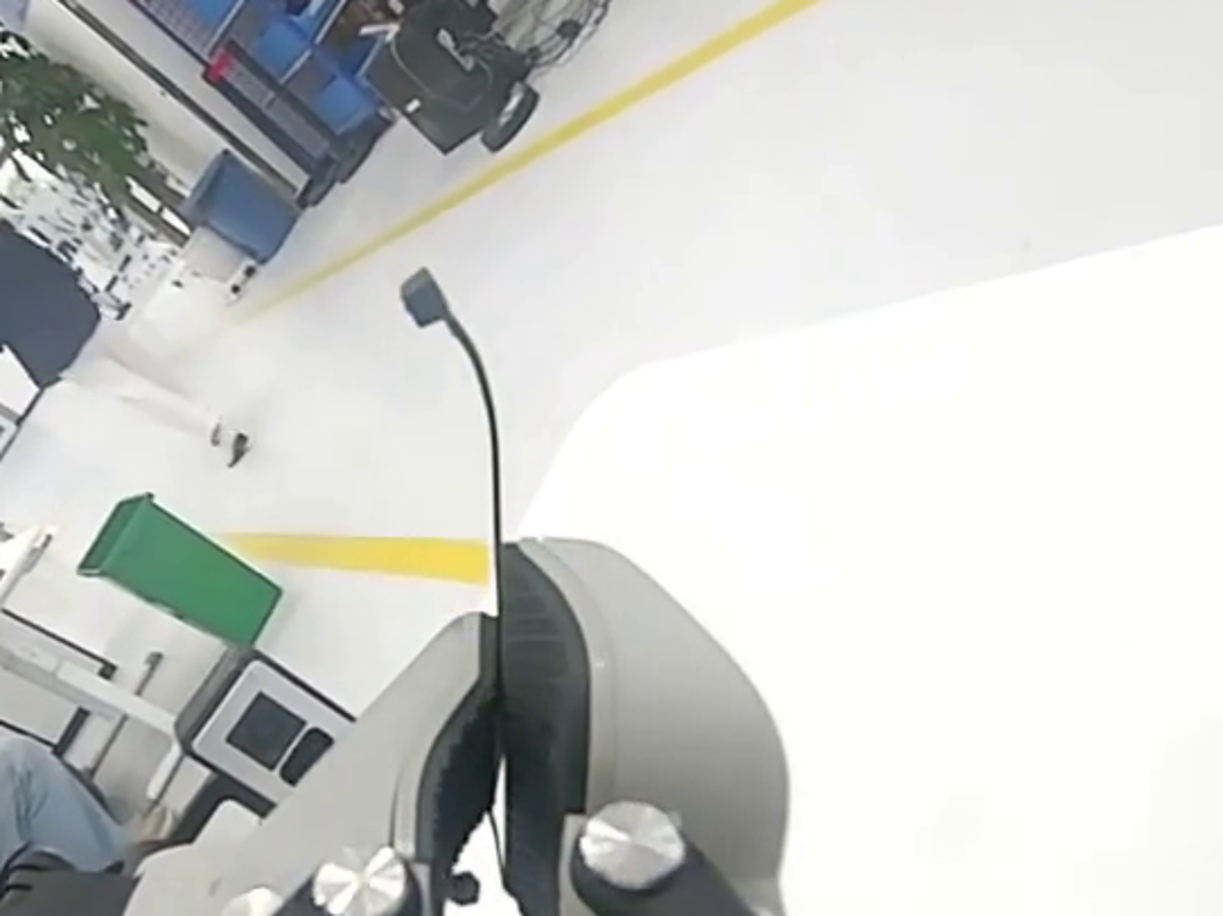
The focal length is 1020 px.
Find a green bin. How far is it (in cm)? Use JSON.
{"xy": [186, 574], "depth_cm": 261.6}
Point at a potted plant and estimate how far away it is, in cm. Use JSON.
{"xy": [41, 113], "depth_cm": 489.1}
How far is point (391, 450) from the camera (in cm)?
276.7
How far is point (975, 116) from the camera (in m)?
1.629
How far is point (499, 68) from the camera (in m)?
3.576
